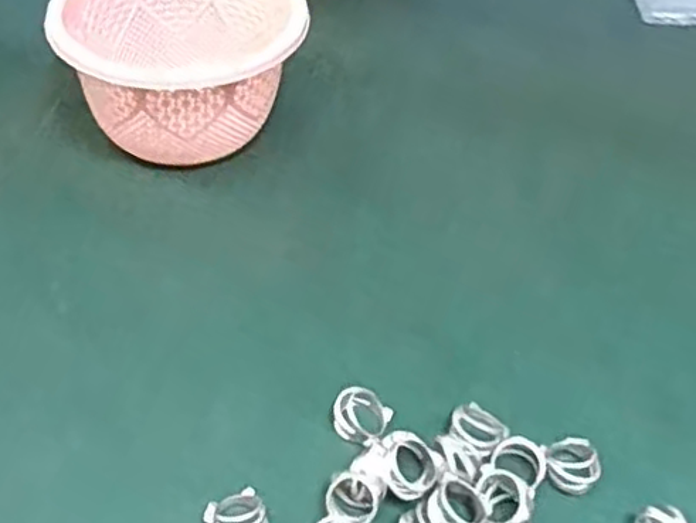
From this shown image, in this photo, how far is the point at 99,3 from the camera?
511mm

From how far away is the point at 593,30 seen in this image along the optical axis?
0.66m

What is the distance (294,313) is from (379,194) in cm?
10.7

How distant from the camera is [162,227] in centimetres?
48.3

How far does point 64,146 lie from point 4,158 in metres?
0.04

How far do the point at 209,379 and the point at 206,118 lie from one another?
14.9 centimetres

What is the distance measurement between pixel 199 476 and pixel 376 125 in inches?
10.74

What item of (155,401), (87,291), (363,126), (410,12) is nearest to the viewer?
(155,401)

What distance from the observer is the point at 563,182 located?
1.729ft

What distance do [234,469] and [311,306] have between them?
102 mm

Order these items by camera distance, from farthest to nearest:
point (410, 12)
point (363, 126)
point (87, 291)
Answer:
point (410, 12)
point (363, 126)
point (87, 291)

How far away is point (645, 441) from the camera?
413 millimetres

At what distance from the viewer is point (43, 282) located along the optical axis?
1.481 ft

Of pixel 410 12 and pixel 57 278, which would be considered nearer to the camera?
pixel 57 278

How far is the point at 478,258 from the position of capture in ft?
1.56

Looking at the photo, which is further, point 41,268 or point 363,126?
point 363,126

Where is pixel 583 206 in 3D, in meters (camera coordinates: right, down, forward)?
(0.135, -0.034, 0.513)

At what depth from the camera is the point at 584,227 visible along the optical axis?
0.50 meters

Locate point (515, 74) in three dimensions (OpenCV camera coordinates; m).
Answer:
(0.117, -0.135, 0.613)

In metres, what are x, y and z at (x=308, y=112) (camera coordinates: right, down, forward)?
(-0.028, -0.100, 0.559)

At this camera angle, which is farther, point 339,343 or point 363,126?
point 363,126

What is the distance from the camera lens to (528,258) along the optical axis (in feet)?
1.57

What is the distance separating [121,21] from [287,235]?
18.4 cm
